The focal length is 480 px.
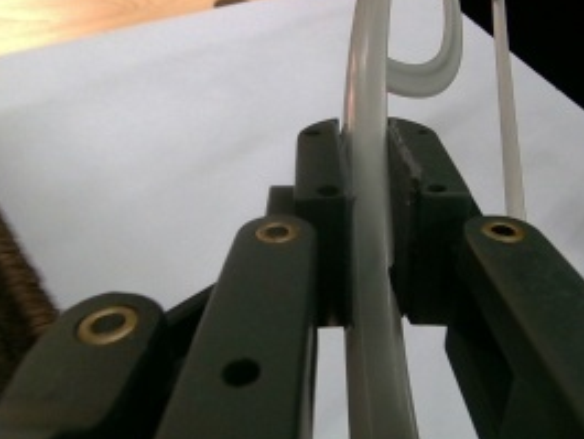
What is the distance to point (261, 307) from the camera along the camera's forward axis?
0.212 feet

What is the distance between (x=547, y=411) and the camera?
0.052 m

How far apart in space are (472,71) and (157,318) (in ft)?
1.669

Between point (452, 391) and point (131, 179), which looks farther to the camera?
point (131, 179)

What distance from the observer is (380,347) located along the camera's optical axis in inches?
3.43

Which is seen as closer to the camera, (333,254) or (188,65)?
(333,254)

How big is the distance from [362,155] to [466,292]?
39 mm

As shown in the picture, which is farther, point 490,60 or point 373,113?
point 490,60

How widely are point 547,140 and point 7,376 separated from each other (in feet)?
1.553

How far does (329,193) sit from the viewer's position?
9.1 centimetres

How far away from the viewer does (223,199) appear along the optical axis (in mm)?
327

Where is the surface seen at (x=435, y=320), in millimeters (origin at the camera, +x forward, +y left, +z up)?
(92, -28, -20)

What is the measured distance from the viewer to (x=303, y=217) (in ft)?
0.287

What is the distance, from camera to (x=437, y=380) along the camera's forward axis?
11.24 inches

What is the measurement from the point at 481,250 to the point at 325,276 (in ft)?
0.095

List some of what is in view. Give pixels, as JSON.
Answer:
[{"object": "hanger", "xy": [366, 106]}]

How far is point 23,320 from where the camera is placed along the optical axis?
10.02 inches

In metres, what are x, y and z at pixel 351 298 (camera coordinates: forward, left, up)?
(0.093, -0.012, -0.015)
